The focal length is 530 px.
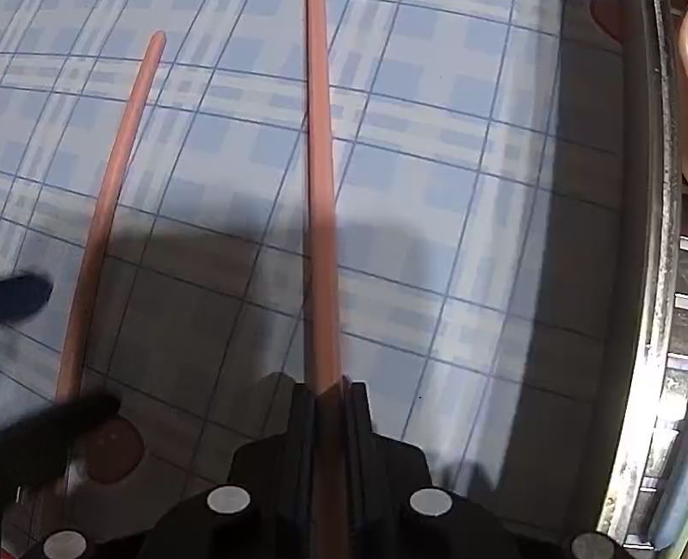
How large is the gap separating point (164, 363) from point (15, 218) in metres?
0.082

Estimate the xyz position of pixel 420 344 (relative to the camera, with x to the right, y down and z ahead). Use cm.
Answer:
(1.9, 1.7, 13.2)

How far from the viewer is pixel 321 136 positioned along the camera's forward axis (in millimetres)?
144

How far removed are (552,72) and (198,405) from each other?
0.138m

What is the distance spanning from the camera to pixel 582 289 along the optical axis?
5.01 inches

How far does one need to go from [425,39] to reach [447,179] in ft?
0.151

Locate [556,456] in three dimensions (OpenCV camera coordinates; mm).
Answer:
(54, 45, 121)

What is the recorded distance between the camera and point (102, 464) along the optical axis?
0.141 metres

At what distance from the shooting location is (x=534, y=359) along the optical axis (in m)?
0.127

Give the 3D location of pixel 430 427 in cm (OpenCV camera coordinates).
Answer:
(2.2, 3.7, 12.8)

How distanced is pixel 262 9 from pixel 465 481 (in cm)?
15.5

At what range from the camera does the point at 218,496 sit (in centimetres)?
8.0

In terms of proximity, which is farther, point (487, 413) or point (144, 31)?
point (144, 31)

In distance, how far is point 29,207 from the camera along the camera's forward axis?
161 millimetres

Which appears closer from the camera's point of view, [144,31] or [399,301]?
[399,301]

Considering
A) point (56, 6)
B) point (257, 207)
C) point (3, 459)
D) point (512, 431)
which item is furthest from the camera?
point (56, 6)

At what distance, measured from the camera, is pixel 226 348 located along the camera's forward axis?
0.461ft

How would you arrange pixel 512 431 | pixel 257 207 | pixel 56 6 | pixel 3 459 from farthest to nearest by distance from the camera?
pixel 56 6 → pixel 257 207 → pixel 512 431 → pixel 3 459

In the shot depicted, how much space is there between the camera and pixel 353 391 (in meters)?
0.118

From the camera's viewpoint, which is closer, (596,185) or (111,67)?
(596,185)

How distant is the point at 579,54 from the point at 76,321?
6.86 inches

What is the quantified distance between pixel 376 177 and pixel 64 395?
0.116 metres

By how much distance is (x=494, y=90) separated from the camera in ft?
0.458
